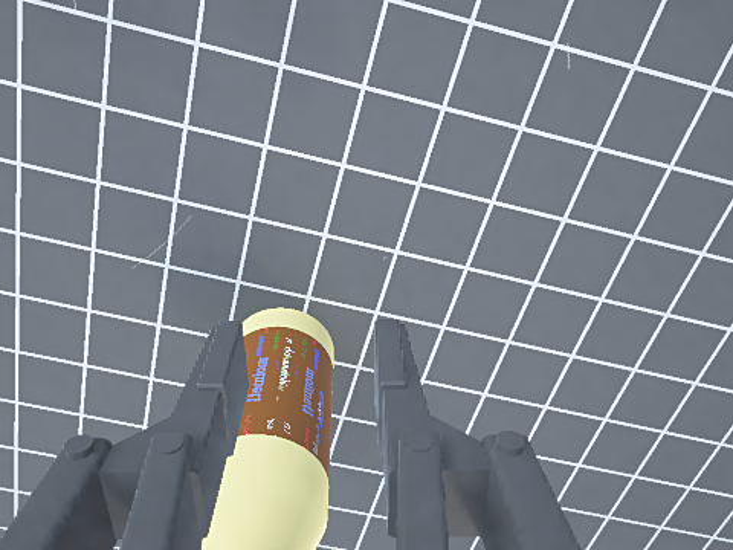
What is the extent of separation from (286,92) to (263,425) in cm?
12.0

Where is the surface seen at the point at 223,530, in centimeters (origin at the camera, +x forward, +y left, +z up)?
(18.4, 4.2, -7.5)

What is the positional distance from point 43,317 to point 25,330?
0.01m

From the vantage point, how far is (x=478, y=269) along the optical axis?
0.891 feet

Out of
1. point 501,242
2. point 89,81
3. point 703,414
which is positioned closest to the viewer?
point 89,81

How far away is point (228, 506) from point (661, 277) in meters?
0.20

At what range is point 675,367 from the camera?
29.8 cm

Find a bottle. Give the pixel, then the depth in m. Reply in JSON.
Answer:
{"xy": [280, 439], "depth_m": 0.208}

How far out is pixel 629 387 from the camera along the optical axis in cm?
30.3

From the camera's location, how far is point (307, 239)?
263mm

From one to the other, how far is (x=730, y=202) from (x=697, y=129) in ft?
0.12

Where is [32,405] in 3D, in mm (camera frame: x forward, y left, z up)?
(302, 162, -63)

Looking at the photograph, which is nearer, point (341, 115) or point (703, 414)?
point (341, 115)

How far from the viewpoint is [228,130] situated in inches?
9.46

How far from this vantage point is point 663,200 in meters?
0.26

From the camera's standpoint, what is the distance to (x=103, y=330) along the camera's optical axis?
28.2 centimetres

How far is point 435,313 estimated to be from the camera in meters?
0.28
